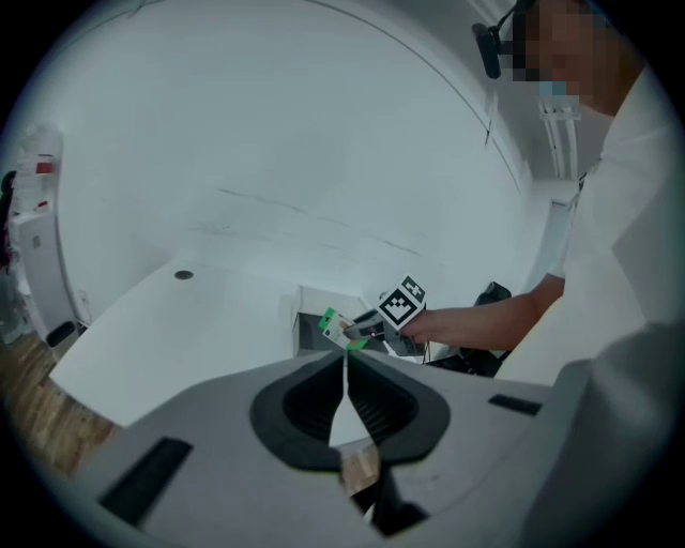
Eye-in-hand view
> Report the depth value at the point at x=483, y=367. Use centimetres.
115.8cm.
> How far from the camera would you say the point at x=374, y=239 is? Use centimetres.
The point at x=374, y=239 sits about 73.0cm away.
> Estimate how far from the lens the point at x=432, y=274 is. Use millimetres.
Estimated at 966mm.
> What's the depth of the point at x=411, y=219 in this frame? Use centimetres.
The camera is 75.5cm from the point at x=411, y=219.
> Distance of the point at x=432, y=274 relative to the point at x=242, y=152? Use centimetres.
Just about 115.2cm.
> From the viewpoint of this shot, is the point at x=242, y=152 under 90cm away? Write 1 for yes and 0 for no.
1
